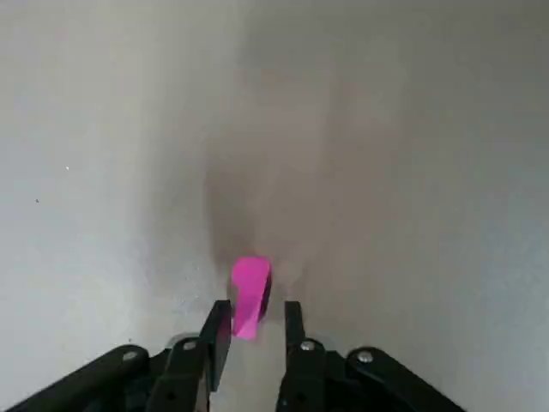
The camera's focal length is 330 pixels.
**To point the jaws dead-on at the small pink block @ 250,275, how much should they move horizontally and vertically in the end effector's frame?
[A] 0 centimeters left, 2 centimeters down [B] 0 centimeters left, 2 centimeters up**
B

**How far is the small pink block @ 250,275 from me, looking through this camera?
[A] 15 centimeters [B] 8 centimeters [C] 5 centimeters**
A

